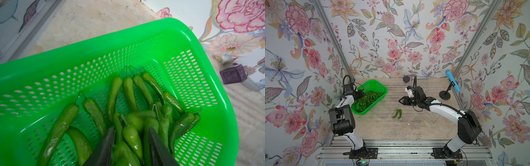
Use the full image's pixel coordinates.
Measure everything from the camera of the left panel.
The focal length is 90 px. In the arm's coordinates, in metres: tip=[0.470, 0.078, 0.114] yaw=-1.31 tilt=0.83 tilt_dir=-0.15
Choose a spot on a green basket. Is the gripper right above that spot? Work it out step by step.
Green basket: at (129, 43)
Where the gripper would land: (121, 127)
Error right in the image ~ 0.002 m
Error up in the image ~ 0.108 m
Image right, in the arm's axes = (cos(yaw), sin(yaw)) = (cos(-1.31), sin(-1.31)) = (0.258, -0.966)
Image up, in the arm's axes = (-sin(yaw), cos(yaw)) = (0.966, 0.258)
Move = error right * image right + error up * image up = 0.002 * (0.258, -0.966) + 0.108 * (0.966, 0.258) = (0.105, 0.026) m
Target = tip + move = (0.470, 0.078) + (0.105, 0.026) = (0.575, 0.104) m
Distance to move = sqrt(0.105**2 + 0.026**2) = 0.108 m
Lined up (within 0.02 m)? 0.108 >= 0.02, so no
